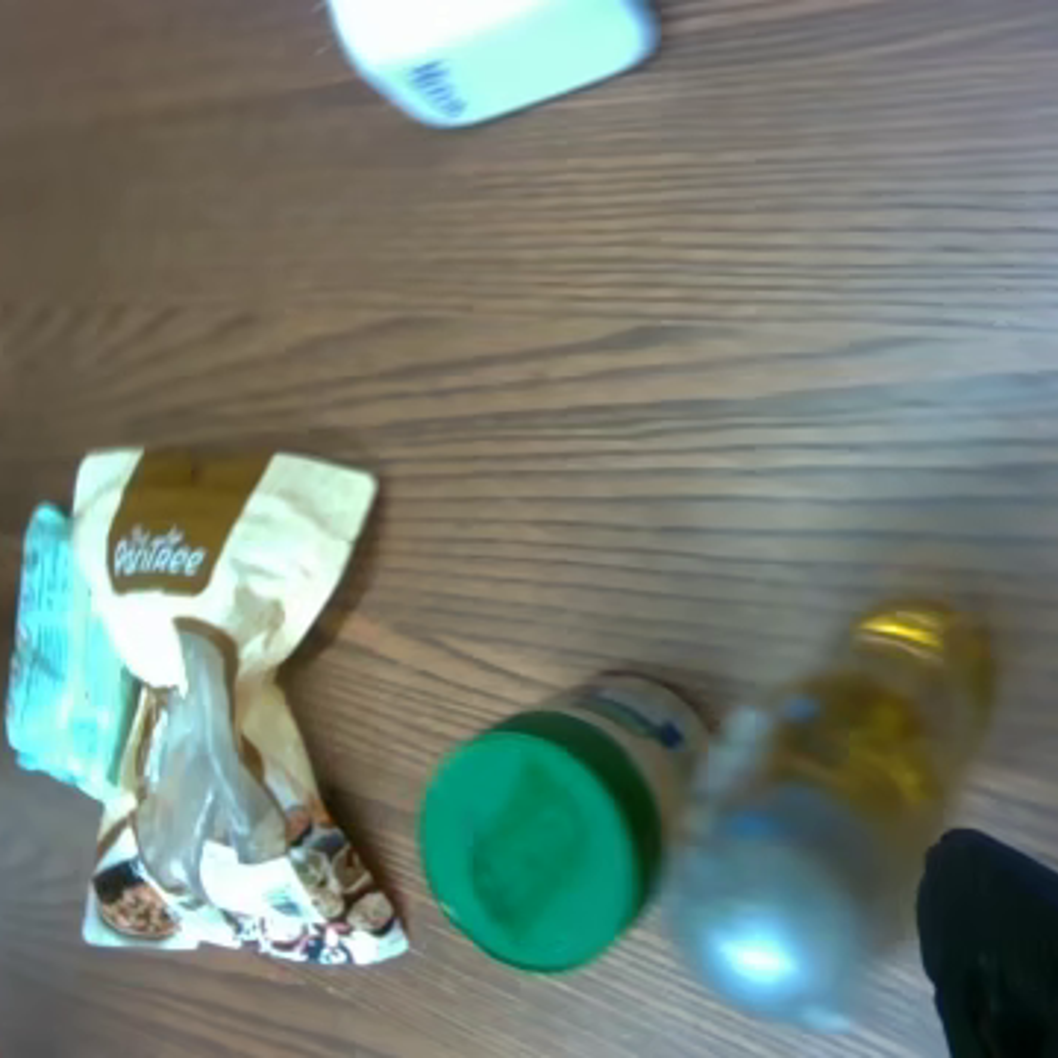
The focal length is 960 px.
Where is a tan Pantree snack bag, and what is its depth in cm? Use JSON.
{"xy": [216, 539], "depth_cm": 35.7}
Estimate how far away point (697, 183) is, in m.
0.30
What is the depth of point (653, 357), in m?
0.32
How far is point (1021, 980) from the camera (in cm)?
7.9
